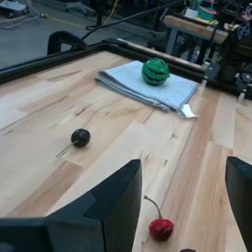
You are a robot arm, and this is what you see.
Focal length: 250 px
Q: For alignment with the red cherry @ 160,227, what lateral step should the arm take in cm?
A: 1 to the left
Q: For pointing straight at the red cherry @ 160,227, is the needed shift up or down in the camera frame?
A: down
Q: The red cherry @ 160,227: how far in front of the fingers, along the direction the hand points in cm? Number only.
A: 10
